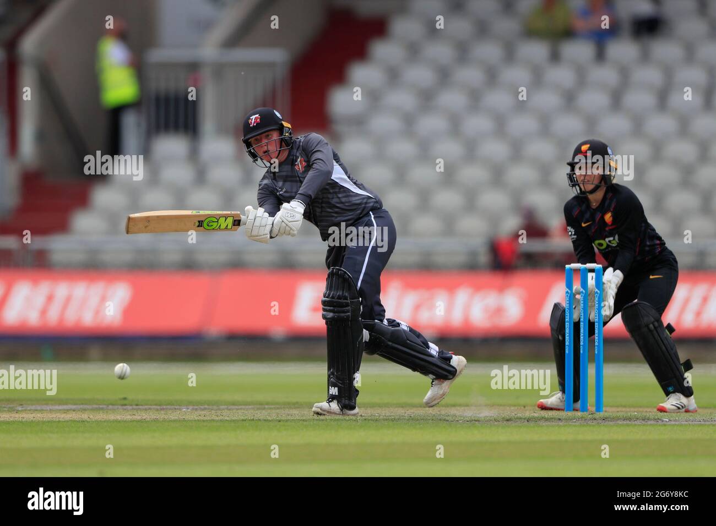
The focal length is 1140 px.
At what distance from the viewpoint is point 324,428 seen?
772 cm

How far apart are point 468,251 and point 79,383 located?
21.3 ft

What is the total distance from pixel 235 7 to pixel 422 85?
4.12 m

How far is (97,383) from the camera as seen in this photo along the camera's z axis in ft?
41.7

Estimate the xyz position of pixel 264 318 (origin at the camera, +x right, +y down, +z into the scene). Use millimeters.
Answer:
(-1353, 810, 16531)

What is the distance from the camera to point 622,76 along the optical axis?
21.0m

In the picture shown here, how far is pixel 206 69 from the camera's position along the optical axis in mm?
20734

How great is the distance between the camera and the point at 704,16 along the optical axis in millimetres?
22391

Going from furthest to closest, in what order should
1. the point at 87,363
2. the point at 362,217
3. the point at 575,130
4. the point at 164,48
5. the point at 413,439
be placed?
1. the point at 164,48
2. the point at 575,130
3. the point at 87,363
4. the point at 362,217
5. the point at 413,439

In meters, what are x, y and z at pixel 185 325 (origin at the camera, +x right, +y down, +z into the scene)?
(-2.51, 0.92, 16.56)

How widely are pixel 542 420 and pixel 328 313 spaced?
1741mm

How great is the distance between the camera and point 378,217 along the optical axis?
8.75 m

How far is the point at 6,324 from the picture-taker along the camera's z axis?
16.7m

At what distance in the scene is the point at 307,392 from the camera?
11328mm

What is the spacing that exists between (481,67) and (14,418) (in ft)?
47.3

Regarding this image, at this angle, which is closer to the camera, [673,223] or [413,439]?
[413,439]

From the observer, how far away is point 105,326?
651 inches

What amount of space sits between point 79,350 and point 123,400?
682 centimetres

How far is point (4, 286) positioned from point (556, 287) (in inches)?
319

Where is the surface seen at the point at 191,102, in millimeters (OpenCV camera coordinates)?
(-3081, -2979, 21094)
